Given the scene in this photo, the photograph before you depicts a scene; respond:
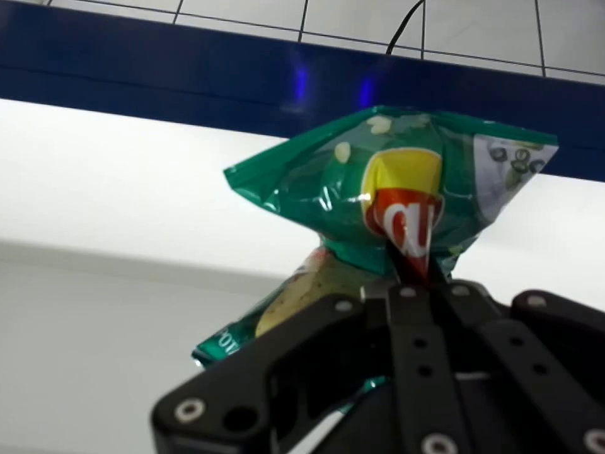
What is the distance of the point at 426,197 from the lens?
0.477 ft

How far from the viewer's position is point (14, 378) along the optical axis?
506 millimetres

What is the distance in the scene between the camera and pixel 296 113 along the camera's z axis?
264mm

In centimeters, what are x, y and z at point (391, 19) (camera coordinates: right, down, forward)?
(15.0, -35.0, 76.7)

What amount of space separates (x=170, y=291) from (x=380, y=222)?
43.8cm

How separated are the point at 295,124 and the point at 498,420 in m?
0.20

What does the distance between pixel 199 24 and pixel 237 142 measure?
56.6 centimetres

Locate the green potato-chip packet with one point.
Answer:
(377, 195)

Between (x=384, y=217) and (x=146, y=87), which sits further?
(x=146, y=87)

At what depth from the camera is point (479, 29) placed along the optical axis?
77.0 centimetres

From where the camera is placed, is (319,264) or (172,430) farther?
(319,264)

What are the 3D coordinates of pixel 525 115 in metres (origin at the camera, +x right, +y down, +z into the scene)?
(0.134, -0.067, 0.270)

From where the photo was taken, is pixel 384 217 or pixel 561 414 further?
pixel 384 217

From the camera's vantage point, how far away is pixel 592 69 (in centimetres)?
74.7

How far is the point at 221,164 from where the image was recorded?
0.29 m

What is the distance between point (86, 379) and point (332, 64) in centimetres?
42.7

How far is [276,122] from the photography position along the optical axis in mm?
261

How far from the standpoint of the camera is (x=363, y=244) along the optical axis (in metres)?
0.16
